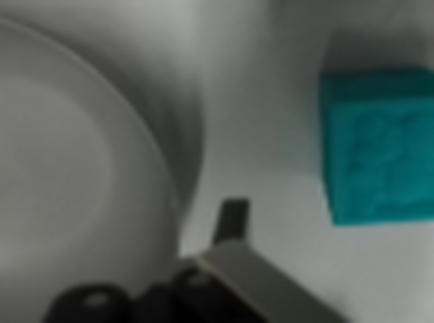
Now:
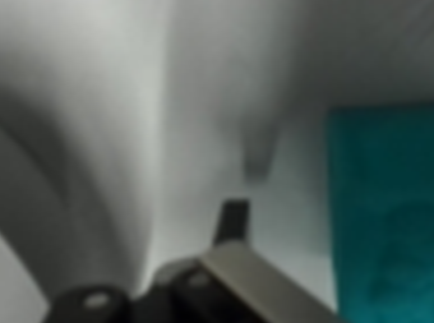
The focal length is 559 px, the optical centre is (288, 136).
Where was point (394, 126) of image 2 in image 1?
[360, 80]
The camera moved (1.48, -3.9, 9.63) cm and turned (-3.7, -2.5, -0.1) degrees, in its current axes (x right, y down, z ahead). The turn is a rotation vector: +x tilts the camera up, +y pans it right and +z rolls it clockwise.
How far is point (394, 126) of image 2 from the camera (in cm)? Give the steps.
Same point in image 1: (360, 80)
Lens distortion: small
With the camera's turn undone = (360, 80) rotated by (3.7, 2.5, 0.1) degrees = (386, 43)
Shift in y = 43 - 126 = -83 px
Pixels from centre = 43 - 136 = -93 px
Depth = (focal length * move down - pixels from centre * move ahead) / shift = (559 * (-3.9) - (-93) * 9.63) / (-83) = (-2180.1 - (-895.59)) / (-83) = -1284.51 / (-83) = 15.5 cm
